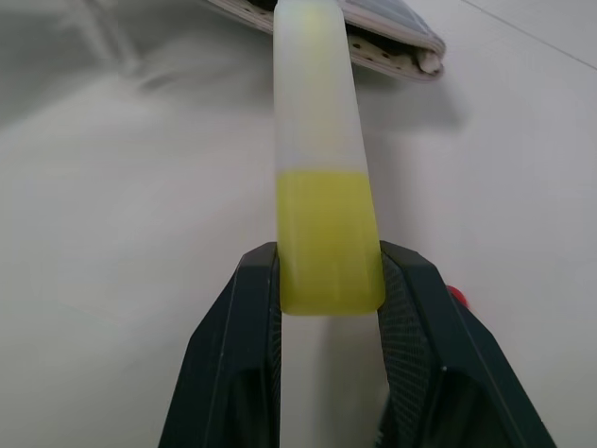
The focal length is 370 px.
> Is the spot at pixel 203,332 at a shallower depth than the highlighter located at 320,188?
yes
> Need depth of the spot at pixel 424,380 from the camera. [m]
0.062m
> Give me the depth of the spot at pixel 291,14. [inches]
4.8in
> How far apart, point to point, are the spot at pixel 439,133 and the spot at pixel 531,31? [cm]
13.7cm
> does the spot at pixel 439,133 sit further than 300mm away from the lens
no
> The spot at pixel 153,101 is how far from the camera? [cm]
18.2cm
